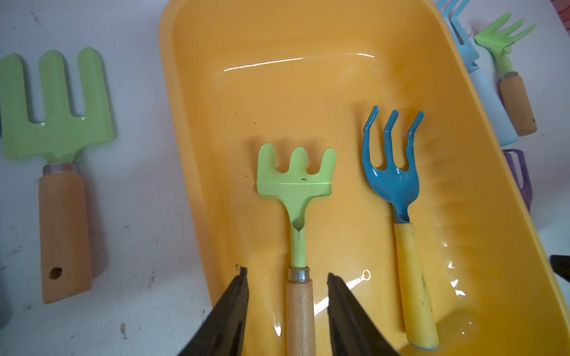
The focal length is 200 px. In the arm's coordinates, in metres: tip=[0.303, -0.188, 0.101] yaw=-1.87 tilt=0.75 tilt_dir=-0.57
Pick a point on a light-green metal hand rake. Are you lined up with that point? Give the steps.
Light-green metal hand rake: at (296, 182)
Where the gripper would land if lowered vertically: (262, 260)
Offset right in the image: about 0.028 m
Offset up in the image: about 0.065 m
Image right, in the arm's axes = (cos(yaw), sin(yaw)) = (cos(-1.87), sin(-1.87)) = (-0.295, -0.956)
Image up, in the arm's axes = (-sin(yaw), cos(yaw)) = (0.956, -0.295)
Move = offset right * image right + offset up * image up = 0.028 * (-0.295, -0.956) + 0.065 * (0.956, -0.295) = (0.054, -0.046) m
Target = tip + move = (0.303, -0.188) + (0.054, -0.046) = (0.357, -0.234) m
Length of the move = sqrt(0.054^2 + (-0.046)^2) = 0.071 m
Lined up (within 0.02 m)? 0.071 >= 0.02, so no
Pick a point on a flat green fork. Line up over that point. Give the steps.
Flat green fork: at (58, 129)
Where the gripper would land if lowered vertically: (262, 260)
Offset right in the image: about -0.167 m
Offset up in the image: about 0.099 m
Image right, in the arm's axes = (cos(yaw), sin(yaw)) = (cos(-1.87), sin(-1.87)) = (-0.295, -0.956)
Image up, in the arm's axes = (-sin(yaw), cos(yaw)) = (0.956, -0.295)
Move = offset right * image right + offset up * image up = -0.167 * (-0.295, -0.956) + 0.099 * (0.956, -0.295) = (0.144, 0.130) m
Target = tip + move = (0.303, -0.188) + (0.144, 0.130) = (0.447, -0.058) m
Length of the move = sqrt(0.144^2 + 0.130^2) = 0.194 m
Lined up already (within 0.02 m)? 0.194 >= 0.02, so no
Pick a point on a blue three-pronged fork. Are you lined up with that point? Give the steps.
Blue three-pronged fork: at (392, 179)
Where the gripper would land if lowered vertically: (262, 260)
Offset right in the image: about 0.135 m
Offset up in the image: about 0.073 m
Image right, in the arm's axes = (cos(yaw), sin(yaw)) = (cos(-1.87), sin(-1.87)) = (-0.295, -0.956)
Image up, in the arm's axes = (-sin(yaw), cos(yaw)) = (0.956, -0.295)
Move = offset right * image right + offset up * image up = 0.135 * (-0.295, -0.956) + 0.073 * (0.956, -0.295) = (0.030, -0.151) m
Target = tip + move = (0.303, -0.188) + (0.030, -0.151) = (0.333, -0.339) m
Length of the move = sqrt(0.030^2 + (-0.151)^2) = 0.154 m
Lined up (within 0.02 m)? 0.154 >= 0.02, so no
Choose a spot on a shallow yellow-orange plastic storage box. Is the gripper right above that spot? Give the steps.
Shallow yellow-orange plastic storage box: at (308, 77)
Where the gripper would land if lowered vertically: (262, 260)
Offset right in the image: about 0.046 m
Offset up in the image: about 0.179 m
Image right, in the arm's axes = (cos(yaw), sin(yaw)) = (cos(-1.87), sin(-1.87)) = (-0.295, -0.956)
Image up, in the arm's axes = (-sin(yaw), cos(yaw)) = (0.956, -0.295)
Move = offset right * image right + offset up * image up = 0.046 * (-0.295, -0.956) + 0.179 * (0.956, -0.295) = (0.158, -0.097) m
Target = tip + move = (0.303, -0.188) + (0.158, -0.097) = (0.461, -0.285) m
Length of the move = sqrt(0.158^2 + (-0.097)^2) = 0.185 m
Lined up (within 0.02 m)? 0.185 >= 0.02, so no
